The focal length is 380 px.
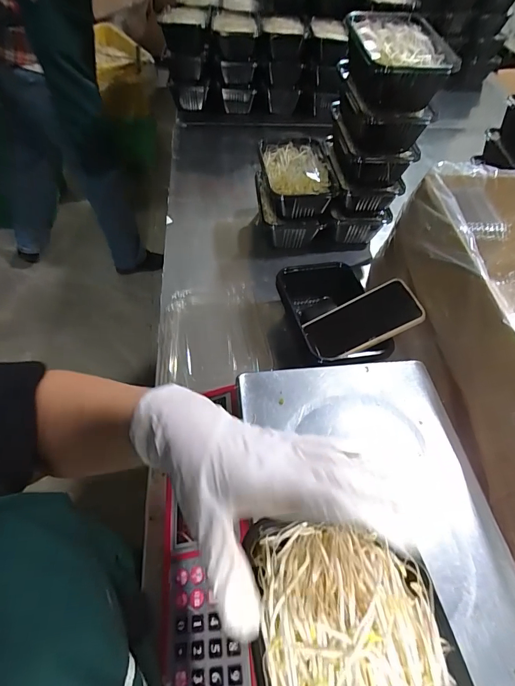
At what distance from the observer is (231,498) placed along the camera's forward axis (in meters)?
0.215

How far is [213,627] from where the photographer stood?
320 mm

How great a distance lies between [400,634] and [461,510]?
16.2 cm

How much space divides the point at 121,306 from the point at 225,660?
165.7cm

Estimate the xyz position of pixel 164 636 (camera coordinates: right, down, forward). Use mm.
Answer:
(-82, 260, 333)

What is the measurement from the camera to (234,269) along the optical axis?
68.3cm

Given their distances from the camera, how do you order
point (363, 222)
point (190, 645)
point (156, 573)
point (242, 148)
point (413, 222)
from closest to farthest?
point (190, 645) < point (156, 573) < point (413, 222) < point (363, 222) < point (242, 148)

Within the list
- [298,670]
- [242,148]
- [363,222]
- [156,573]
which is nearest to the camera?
[298,670]

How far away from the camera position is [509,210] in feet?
1.861

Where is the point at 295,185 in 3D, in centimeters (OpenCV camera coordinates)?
(6.1, -25.6, 61.1)

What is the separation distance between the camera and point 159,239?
1.983 m

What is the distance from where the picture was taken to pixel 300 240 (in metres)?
0.695

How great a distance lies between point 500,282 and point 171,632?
2.323ft

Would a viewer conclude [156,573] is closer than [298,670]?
No

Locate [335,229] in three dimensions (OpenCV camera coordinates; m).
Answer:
(0.147, -0.213, 0.707)

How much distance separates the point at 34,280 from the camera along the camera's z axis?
5.995 feet

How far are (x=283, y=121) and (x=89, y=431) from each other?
3.415ft

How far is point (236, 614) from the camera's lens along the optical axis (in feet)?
0.633

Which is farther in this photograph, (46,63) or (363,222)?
(46,63)

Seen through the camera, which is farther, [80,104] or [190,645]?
[80,104]

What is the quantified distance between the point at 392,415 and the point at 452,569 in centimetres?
14.2

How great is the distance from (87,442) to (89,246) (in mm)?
1633

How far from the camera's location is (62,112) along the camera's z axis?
46.08 inches
